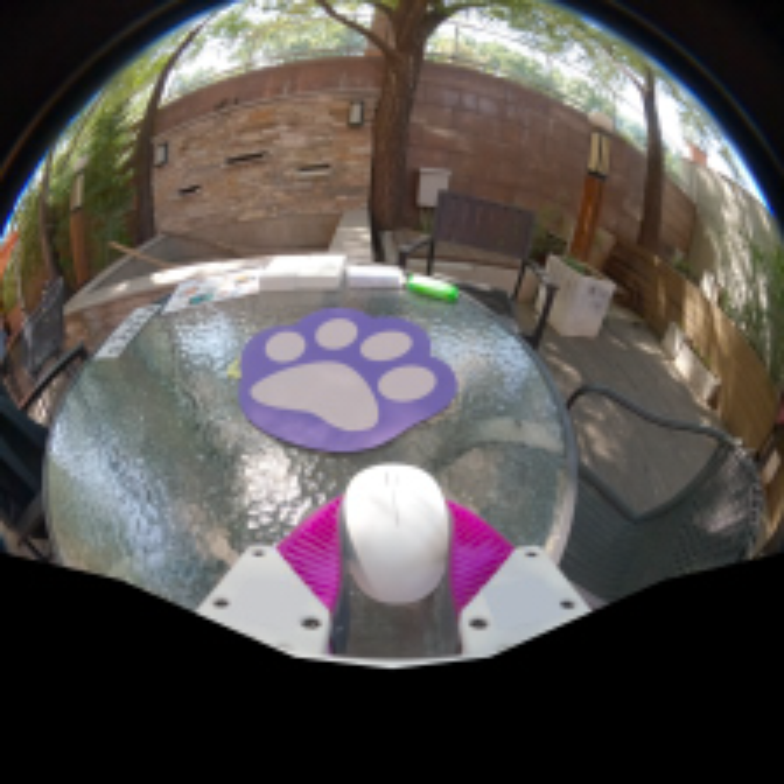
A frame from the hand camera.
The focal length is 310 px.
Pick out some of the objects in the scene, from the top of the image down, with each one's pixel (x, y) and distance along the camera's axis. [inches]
- white utility box: [432, 180], 102.3 in
- black patio chair: [460, 218], 50.3 in
- white box: [285, 271], 20.7 in
- green marker: [425, 285], 21.2 in
- white planter box: [579, 306], 73.8 in
- purple paw mouse pad: [334, 379], 13.8 in

